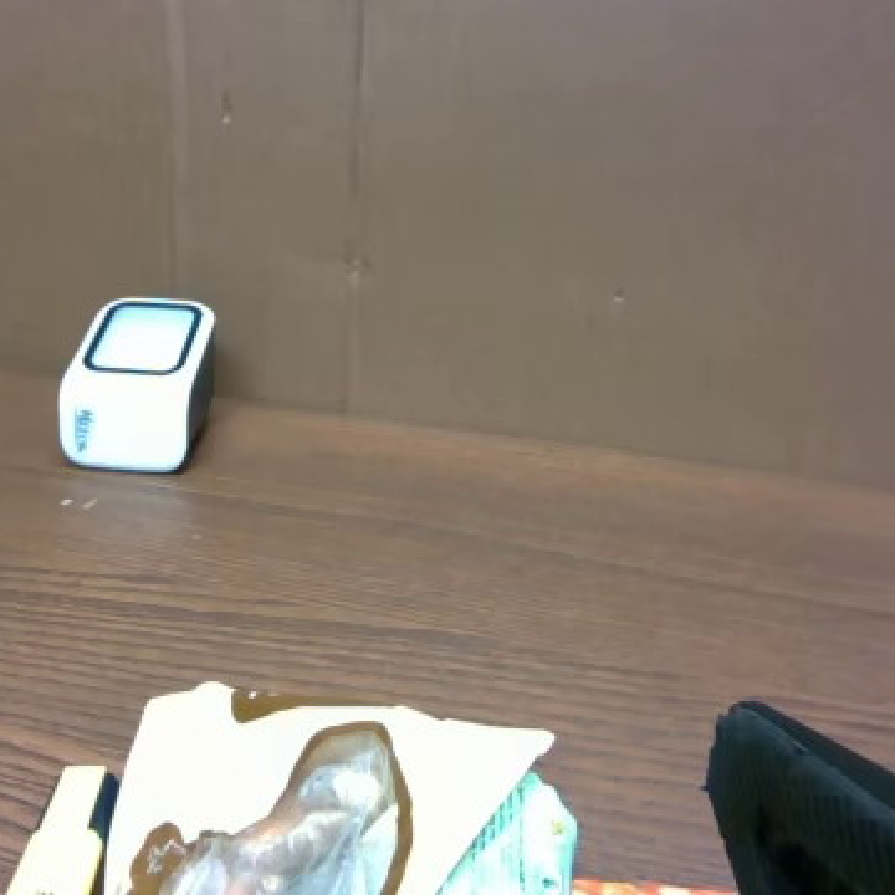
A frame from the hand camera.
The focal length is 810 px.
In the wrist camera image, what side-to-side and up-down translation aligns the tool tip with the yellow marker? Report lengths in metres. left 0.086, down 0.154
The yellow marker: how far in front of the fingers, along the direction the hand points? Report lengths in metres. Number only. 0.113
